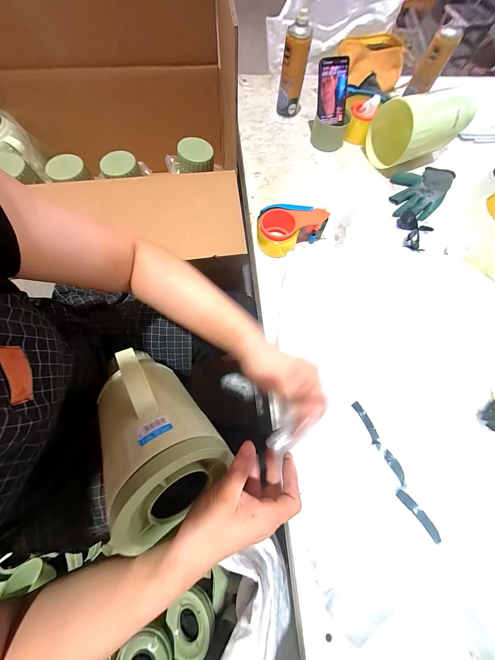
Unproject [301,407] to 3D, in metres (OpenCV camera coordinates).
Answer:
(0.061, 0.088, 0.251)

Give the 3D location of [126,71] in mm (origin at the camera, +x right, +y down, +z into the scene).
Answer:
(-379, -811, 697)

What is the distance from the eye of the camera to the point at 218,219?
0.685 m

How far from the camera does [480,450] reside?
1.251 ft

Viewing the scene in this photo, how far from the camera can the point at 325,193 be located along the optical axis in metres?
0.578

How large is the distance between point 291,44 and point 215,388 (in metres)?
1.139

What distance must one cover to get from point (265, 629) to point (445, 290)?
0.709m

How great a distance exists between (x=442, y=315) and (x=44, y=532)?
0.781 meters

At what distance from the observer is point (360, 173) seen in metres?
0.610

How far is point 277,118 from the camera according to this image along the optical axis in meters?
0.673

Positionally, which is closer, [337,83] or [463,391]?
[463,391]

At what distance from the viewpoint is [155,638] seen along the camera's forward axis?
575 millimetres

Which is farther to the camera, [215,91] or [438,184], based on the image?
[215,91]

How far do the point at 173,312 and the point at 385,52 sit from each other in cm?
97.6

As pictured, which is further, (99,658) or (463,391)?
(463,391)

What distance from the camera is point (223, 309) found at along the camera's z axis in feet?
0.972

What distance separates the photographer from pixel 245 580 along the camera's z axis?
19.30 inches

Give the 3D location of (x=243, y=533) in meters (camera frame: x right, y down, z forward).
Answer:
(-0.004, 0.199, 0.218)

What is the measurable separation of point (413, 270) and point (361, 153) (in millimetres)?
411

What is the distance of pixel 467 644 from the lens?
1.061 ft

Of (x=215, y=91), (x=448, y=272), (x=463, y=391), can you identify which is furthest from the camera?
(x=215, y=91)

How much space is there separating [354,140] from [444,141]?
8.72 inches

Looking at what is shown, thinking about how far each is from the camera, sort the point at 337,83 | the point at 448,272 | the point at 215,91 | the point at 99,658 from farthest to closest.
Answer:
the point at 215,91 > the point at 337,83 > the point at 448,272 > the point at 99,658
